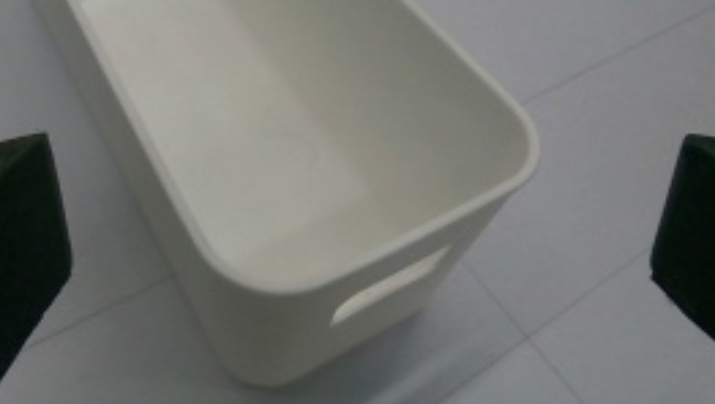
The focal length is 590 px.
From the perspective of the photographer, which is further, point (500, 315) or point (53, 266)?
point (500, 315)

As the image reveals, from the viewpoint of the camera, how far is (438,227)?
0.472ft

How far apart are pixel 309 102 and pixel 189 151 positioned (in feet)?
0.195

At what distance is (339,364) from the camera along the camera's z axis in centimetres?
21.7

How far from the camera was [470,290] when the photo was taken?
0.242m

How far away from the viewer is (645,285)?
10.13 inches

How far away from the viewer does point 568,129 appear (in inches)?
11.89

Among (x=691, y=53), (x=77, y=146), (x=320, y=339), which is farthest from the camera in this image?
(x=691, y=53)

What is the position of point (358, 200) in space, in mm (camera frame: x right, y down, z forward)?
(0, -1, 257)

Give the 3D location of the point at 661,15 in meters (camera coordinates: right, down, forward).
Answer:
(0.184, -0.113, 0.370)

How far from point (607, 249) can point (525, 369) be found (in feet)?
0.238

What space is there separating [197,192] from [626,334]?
184mm

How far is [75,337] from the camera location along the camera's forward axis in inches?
8.11

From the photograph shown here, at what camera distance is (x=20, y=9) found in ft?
0.959

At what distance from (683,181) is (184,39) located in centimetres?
26.2

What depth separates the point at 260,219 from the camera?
0.245 m

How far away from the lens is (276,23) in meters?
0.274

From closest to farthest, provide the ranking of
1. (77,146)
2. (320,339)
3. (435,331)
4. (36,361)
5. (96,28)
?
(320,339)
(36,361)
(435,331)
(77,146)
(96,28)

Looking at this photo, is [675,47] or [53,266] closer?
[53,266]

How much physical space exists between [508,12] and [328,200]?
176 millimetres

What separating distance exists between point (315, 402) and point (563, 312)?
0.353 feet

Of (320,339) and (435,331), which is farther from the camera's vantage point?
(435,331)

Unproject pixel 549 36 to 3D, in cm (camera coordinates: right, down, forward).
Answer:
(10.8, -9.3, 34.2)
